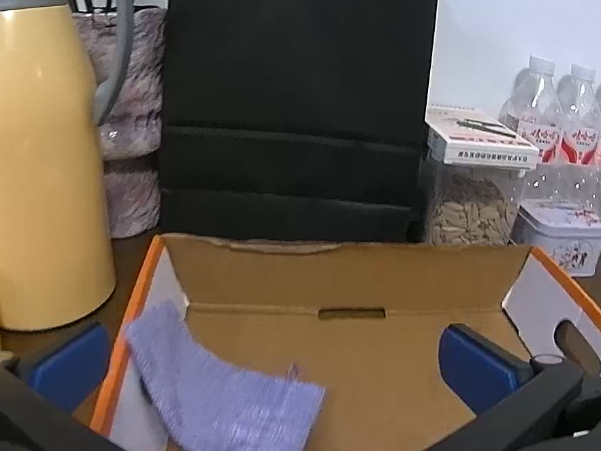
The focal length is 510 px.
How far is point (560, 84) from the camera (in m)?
0.553
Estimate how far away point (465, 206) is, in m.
0.494
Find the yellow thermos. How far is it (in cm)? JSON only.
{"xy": [24, 152], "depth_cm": 32.7}
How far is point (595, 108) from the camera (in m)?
0.539
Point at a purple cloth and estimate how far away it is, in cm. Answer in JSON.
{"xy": [223, 400], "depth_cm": 31.5}
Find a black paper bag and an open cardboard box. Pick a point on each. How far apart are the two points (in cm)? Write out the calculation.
Black paper bag: pixel (299, 83), depth ≈ 46.7 cm
Open cardboard box: pixel (344, 270), depth ≈ 41.2 cm
Gap in the image plane ≈ 17.1 cm
Depth gap = 46.7 − 41.2 = 5.5 cm
Straight-line distance = √(gap in the image plane² + depth gap²) = √(17.1² + 5.5²) = 18.0 cm
